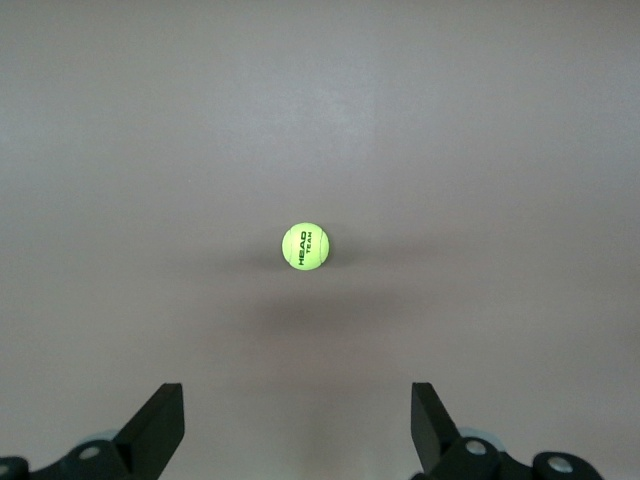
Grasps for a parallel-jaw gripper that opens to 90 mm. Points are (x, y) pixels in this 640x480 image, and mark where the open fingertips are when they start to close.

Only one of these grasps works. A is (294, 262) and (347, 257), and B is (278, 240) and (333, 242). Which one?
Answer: B

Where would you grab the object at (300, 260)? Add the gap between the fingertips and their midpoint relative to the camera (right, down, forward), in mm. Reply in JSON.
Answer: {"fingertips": [[276, 237], [334, 252]], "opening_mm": 84, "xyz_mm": [-24, 2, 549]}

